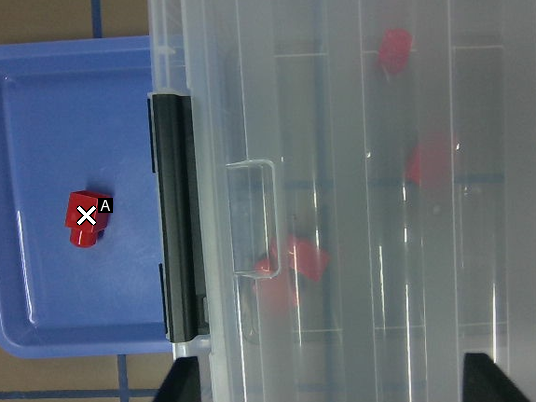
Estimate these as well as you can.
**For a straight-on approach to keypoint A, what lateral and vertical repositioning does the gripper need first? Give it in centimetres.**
left 23.4 / up 1.6

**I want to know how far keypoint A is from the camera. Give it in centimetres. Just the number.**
45.5

